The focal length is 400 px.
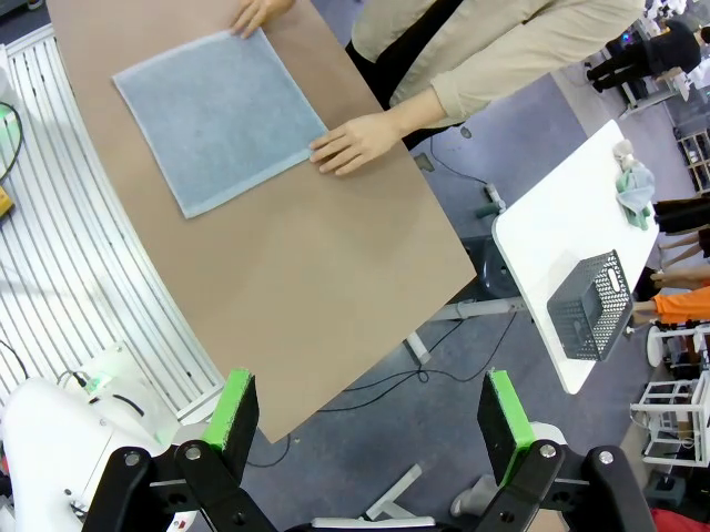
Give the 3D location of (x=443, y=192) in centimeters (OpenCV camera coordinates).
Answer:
(46.0, -43.3, 210.0)

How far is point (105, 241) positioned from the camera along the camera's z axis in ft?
2.282

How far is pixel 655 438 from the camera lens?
2938 millimetres

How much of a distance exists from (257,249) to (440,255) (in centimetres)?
40.8

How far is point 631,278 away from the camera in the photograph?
4.374 feet

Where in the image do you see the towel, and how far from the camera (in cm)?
[216, 116], 69.5 cm

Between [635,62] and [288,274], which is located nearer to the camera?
[288,274]

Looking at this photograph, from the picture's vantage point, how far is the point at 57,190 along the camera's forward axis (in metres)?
0.654

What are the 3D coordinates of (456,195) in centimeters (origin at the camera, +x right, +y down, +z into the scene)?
(54.4, -42.5, 213.9)

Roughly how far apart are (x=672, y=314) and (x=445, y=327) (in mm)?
2087

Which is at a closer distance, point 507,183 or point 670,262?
point 507,183

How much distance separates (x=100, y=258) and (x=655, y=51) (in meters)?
4.585

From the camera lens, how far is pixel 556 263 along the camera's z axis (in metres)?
1.095

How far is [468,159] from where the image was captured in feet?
7.353

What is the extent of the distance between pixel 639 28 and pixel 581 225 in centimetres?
408.9

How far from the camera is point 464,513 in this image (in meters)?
1.836

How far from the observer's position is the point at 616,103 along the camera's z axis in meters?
3.665

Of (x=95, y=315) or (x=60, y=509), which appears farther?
(x=95, y=315)
